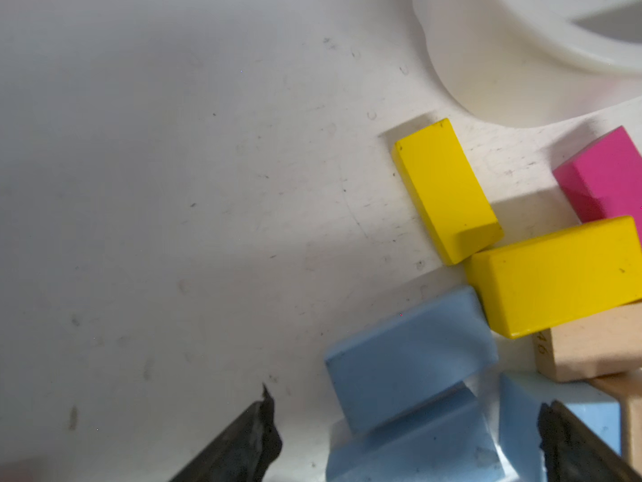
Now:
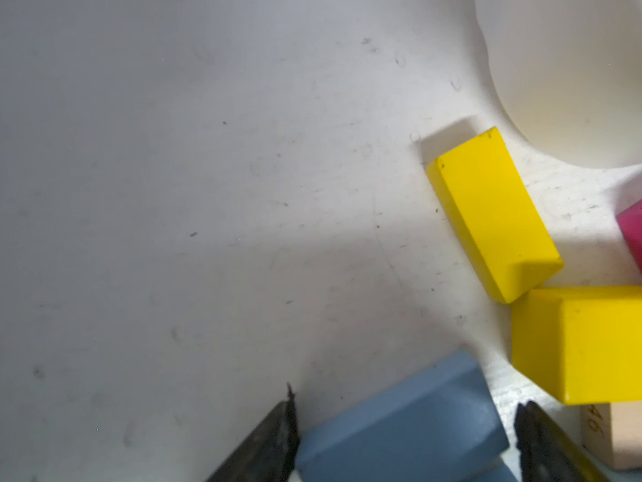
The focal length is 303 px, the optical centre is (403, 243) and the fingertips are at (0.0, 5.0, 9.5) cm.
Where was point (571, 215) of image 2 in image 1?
[512, 171]
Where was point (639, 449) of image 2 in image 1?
[578, 363]
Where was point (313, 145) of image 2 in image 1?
[287, 127]
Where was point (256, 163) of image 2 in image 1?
[241, 145]
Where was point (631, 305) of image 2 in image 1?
[550, 243]
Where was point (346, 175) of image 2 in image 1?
[316, 151]
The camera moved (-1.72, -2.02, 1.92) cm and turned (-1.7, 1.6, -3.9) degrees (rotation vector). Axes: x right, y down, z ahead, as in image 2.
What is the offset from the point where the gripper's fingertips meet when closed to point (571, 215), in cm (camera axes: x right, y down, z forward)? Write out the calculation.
In image 1: (512, 171)
Lens distortion: small
Without the rotation = (512, 171) rotated by (1.7, -1.6, 3.9) degrees = (508, 169)
Disparity in x = 508 − 571 = -63 px
Pixels from centre = 508 − 403 = 105 px
Depth = (focal length × move right − pixels from centre × move ahead) / disparity = (303 × (-1.72) − 105 × 1.92) / (-63) = (-521.16 − 201.6) / (-63) = -722.76 / (-63) = 11.5 cm
Right of the camera = (x − centre x) × depth / focal length = (571 − 403) × 11.5 / 303 = 6.4 cm
Down from the camera = (y − centre y) × depth / focal length = (215 − 243) × 11.5 / 303 = -1.1 cm
From the fingertips = (right, down, depth) − fingertips = (6.4, -1.1, 11.5) − (0.0, 5.0, 9.5) = (6.4, -6.1, 2.0) cm
If I closed now, would that point be between the fingertips? no
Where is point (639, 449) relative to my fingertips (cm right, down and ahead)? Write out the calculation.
In image 1: (578, 363)
Lens distortion: small
Without the rotation = (578, 363) rotated by (1.7, -1.6, 3.9) degrees = (557, 362)
Disparity in y = 362 − 449 = -87 px
Pixels from centre = 362 − 243 = 119 px
Depth = (focal length × move down − pixels from centre × move ahead) / disparity = (303 × (-2.02) − 119 × 1.92) / (-87) = (-612.06 − 228.48) / (-87) = -840.54 / (-87) = 9.7 cm
Right of the camera ≈ 7.6 cm
Down from the camera ≈ 6.2 cm
From the fingertips = (right, down, depth) − fingertips = (7.6, 6.2, 9.7) − (0.0, 5.0, 9.5) = (7.6, 1.2, 0.2) cm
If I closed now, would that point be between the fingertips? no
